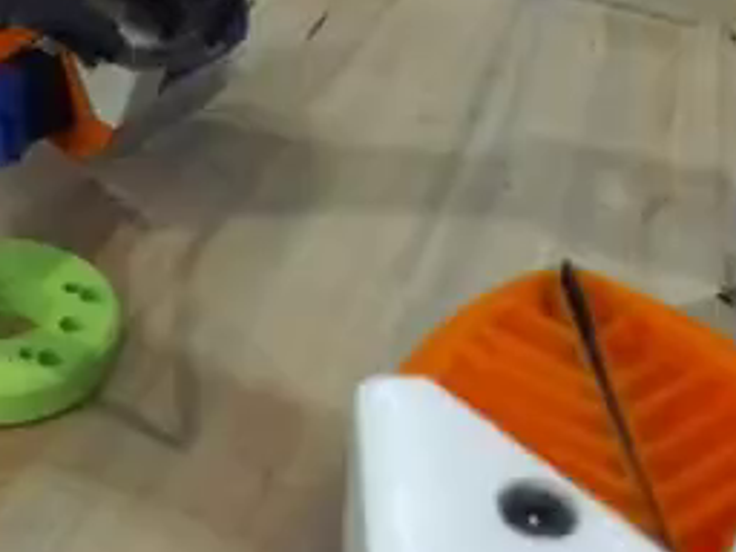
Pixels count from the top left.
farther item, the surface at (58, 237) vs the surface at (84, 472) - The surface at (58, 237).
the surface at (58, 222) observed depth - 46.5 centimeters.
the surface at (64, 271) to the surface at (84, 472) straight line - 8.9 centimeters.
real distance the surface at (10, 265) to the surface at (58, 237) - 5.2 centimeters.
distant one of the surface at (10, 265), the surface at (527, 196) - The surface at (527, 196).
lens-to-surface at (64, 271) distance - 40.8 centimeters.
